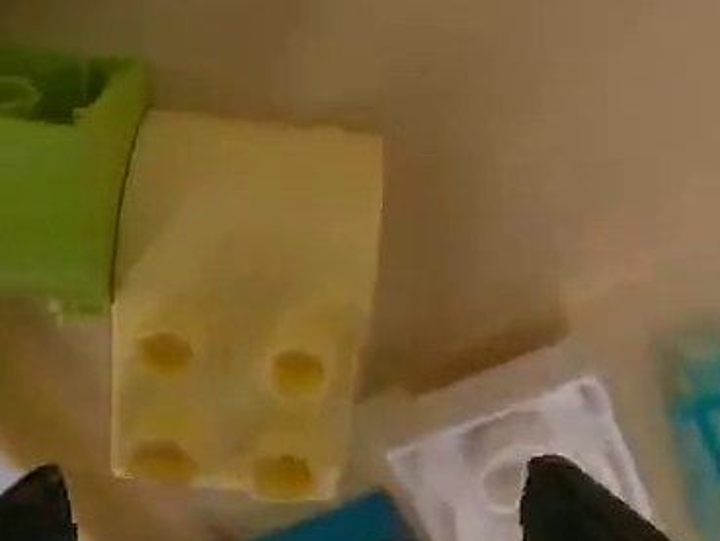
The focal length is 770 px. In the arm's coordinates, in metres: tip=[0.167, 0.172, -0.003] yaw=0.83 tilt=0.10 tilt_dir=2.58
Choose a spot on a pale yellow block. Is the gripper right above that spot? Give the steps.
Pale yellow block: at (246, 309)
Where the gripper would land: (302, 454)
Gap right in the image ≈ -0.007 m
Gap up in the image ≈ 0.022 m
Image right, in the arm's axes = (cos(yaw), sin(yaw)) = (cos(0.83), sin(0.83)) = (0.675, 0.738)
Image up, in the arm's axes = (-sin(yaw), cos(yaw)) = (-0.738, 0.675)
Move = gap right · image right + gap up · image up = -0.007 · (0.675, 0.738) + 0.022 · (-0.738, 0.675) = (-0.021, 0.010) m
Goal = tip + move = (0.167, 0.172) + (-0.021, 0.010) = (0.146, 0.182) m
Length of the move = √((-0.021)² + 0.010²) = 0.023 m
Lined up (within 0.02 m)? 0.023 ≥ 0.02, so no
